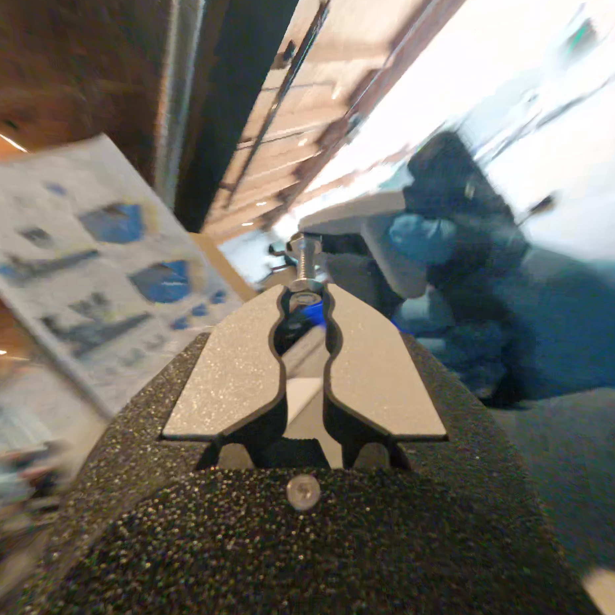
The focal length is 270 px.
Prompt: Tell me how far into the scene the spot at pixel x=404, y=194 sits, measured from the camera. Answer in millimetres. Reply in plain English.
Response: The depth is 138 mm.

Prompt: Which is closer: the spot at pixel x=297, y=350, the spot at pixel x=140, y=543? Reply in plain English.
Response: Pretty sure it's the spot at pixel x=140, y=543.

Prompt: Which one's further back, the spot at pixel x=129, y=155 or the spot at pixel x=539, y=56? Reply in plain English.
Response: the spot at pixel x=539, y=56

